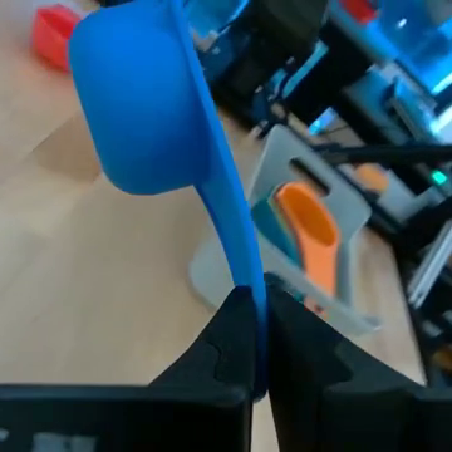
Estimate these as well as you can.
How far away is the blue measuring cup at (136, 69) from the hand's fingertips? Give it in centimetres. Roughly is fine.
Around 8 centimetres to the blue measuring cup at (136, 69).
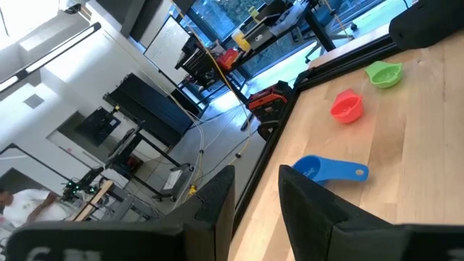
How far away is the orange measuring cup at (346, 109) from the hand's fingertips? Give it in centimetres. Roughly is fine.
Around 43 centimetres to the orange measuring cup at (346, 109).
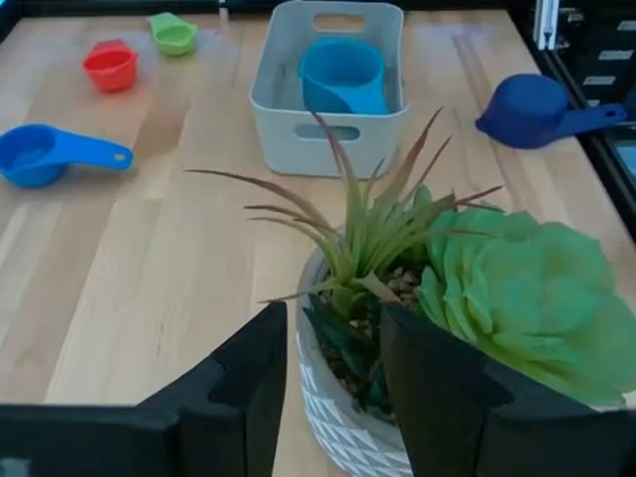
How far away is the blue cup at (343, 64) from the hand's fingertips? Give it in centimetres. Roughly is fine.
Around 42 centimetres to the blue cup at (343, 64).
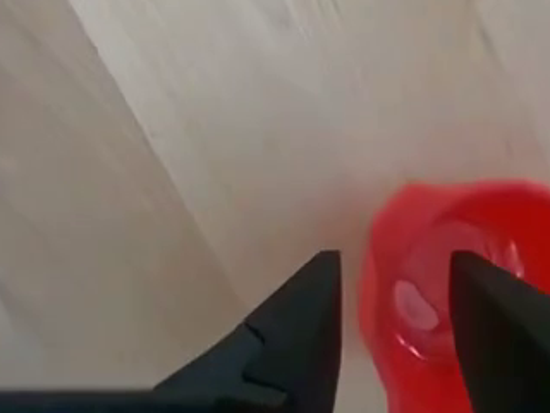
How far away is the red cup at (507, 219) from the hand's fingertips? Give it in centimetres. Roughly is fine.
Around 5 centimetres to the red cup at (507, 219).
